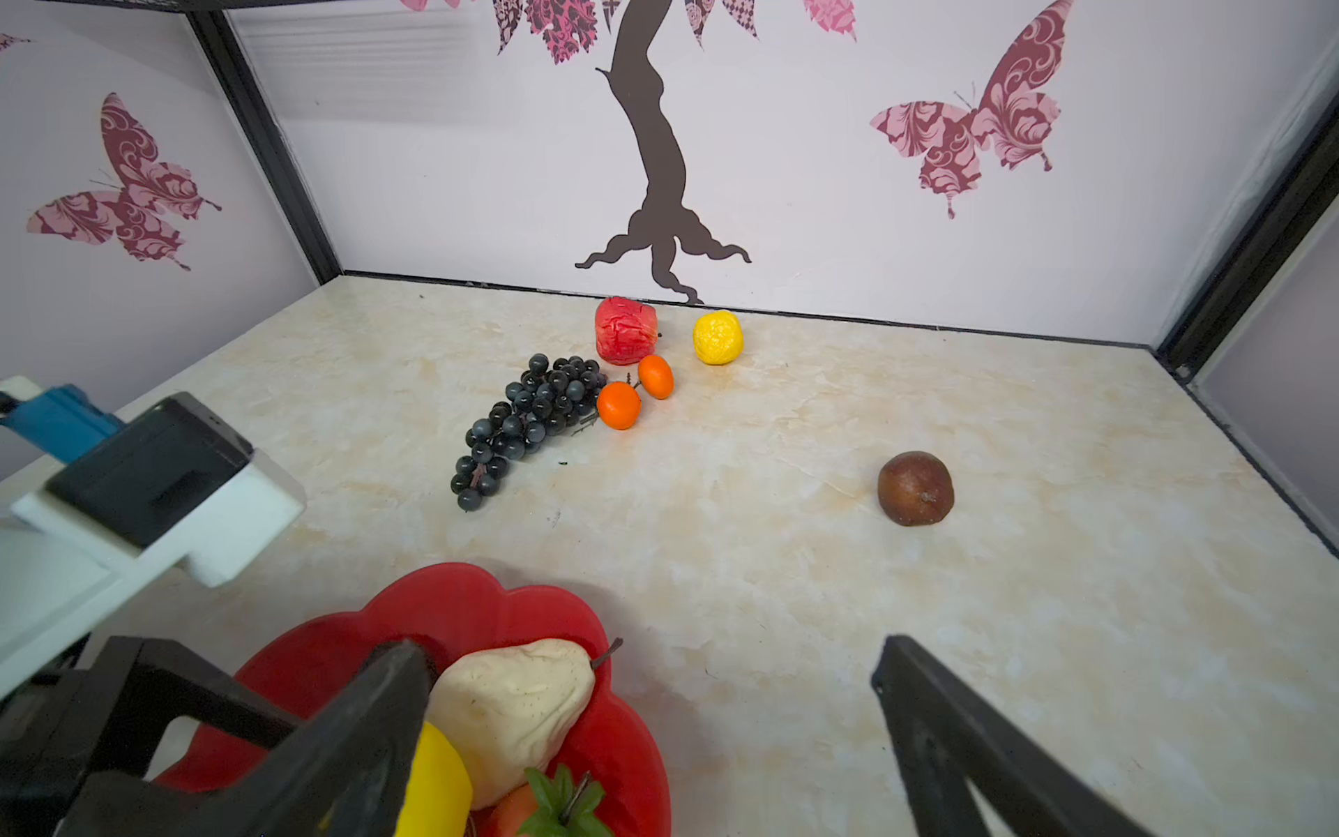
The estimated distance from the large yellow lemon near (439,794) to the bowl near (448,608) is 0.126 meters.
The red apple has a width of 0.067 meters.
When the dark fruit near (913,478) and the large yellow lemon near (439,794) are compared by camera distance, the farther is the dark fruit.
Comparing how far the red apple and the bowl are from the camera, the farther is the red apple.
